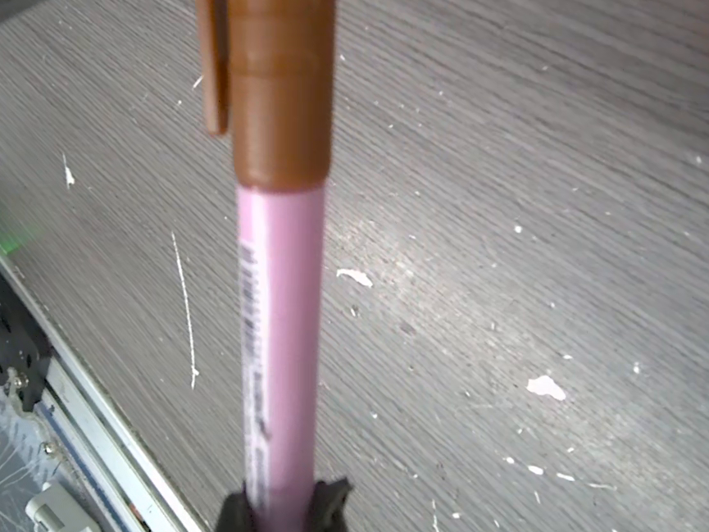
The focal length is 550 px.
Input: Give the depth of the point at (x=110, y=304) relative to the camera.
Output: 12.6 in.
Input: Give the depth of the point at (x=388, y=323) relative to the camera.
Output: 8.7 in.
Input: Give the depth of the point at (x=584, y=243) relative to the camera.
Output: 7.0 in.
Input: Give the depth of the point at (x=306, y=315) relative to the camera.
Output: 2.9 in.
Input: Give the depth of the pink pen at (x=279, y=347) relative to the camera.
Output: 2.9 in.
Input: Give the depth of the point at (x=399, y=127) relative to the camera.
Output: 7.9 in.
